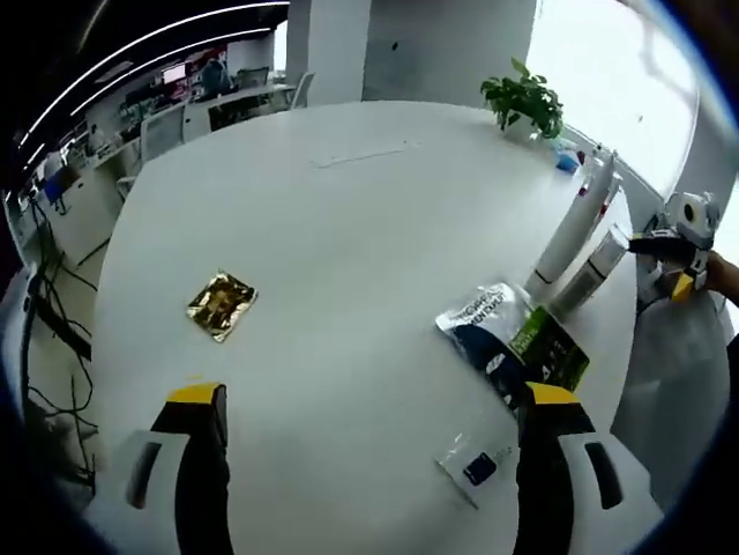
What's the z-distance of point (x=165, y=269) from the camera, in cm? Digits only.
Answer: 22.8
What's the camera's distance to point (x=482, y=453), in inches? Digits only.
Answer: 5.5
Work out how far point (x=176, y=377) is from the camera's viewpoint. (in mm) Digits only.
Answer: 154
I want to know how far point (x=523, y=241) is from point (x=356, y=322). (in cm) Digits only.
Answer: 26.8
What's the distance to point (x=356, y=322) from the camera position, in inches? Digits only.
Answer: 8.3
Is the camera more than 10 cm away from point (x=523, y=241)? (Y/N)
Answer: Y
